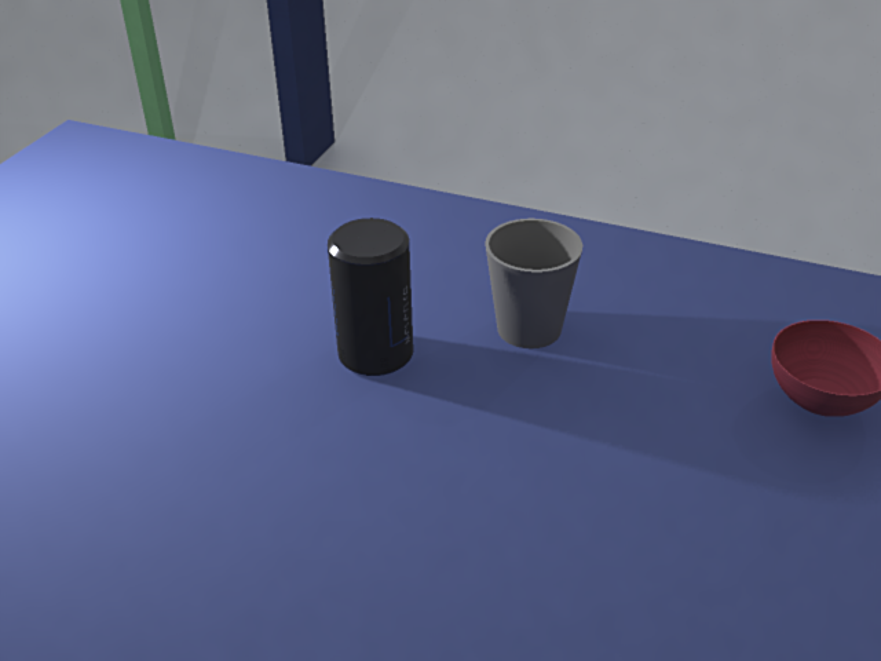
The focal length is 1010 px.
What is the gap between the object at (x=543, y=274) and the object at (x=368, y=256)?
67mm
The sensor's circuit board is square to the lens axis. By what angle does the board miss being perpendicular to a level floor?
38°
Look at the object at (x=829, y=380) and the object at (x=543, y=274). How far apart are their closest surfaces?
169mm
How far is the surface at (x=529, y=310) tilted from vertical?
8°
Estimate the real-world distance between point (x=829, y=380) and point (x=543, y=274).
257mm
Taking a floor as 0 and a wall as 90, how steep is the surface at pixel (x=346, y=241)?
0°
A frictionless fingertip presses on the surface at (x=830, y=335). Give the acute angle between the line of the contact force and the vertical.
76°
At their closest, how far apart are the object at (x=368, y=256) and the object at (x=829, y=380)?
295mm
